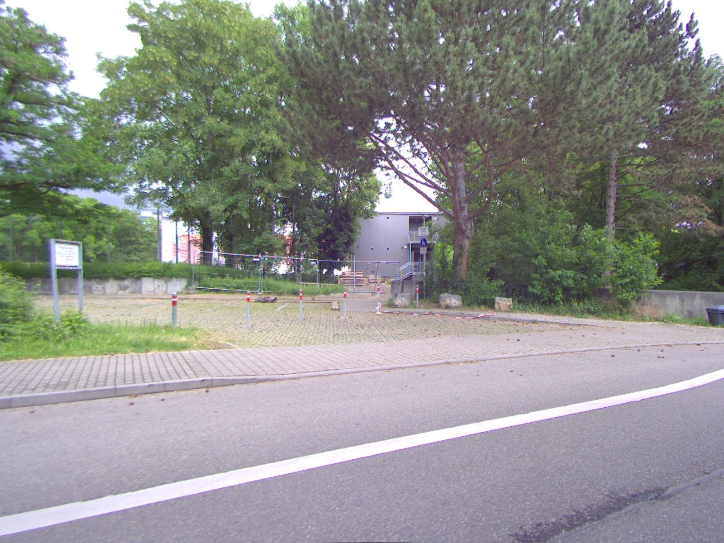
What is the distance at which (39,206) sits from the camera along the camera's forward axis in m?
20.3

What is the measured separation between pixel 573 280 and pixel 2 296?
17203 mm

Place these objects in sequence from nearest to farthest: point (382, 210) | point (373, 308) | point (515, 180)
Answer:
1. point (373, 308)
2. point (515, 180)
3. point (382, 210)

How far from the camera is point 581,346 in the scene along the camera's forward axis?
9590 mm

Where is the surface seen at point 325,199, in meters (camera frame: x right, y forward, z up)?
(-3.39, 41.90, 6.49)

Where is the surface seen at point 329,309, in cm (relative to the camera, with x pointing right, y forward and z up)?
(-111, 1543, -127)

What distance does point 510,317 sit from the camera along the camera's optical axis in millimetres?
14632

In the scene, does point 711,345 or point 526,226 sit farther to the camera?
point 526,226

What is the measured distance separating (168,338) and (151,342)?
1.71 ft

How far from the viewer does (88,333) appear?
8.70 meters

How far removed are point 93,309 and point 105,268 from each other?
946 centimetres

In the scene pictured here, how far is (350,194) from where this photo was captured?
4014cm

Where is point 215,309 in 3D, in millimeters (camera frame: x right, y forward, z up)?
(-4857, 14950, -1217)

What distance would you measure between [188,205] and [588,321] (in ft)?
63.0

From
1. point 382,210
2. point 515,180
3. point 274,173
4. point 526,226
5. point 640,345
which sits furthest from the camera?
point 382,210

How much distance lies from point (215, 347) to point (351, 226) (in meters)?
32.7

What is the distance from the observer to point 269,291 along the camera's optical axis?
2400 centimetres

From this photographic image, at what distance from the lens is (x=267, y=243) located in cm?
2563

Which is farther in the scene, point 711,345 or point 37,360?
point 711,345

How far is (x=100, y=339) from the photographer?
27.6ft

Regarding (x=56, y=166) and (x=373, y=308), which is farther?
(x=56, y=166)

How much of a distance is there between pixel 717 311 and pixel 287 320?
13.7 metres

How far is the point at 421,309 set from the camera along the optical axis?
15285mm
